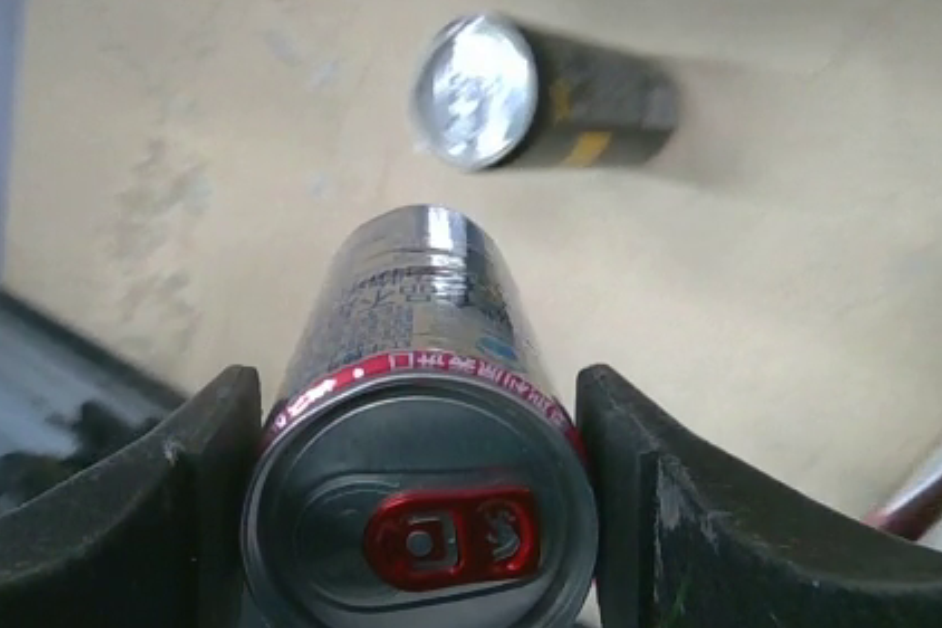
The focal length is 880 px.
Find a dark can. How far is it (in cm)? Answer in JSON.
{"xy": [420, 533], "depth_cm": 11.9}
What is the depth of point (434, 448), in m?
0.118
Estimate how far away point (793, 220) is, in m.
0.400
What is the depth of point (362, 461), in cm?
11.8
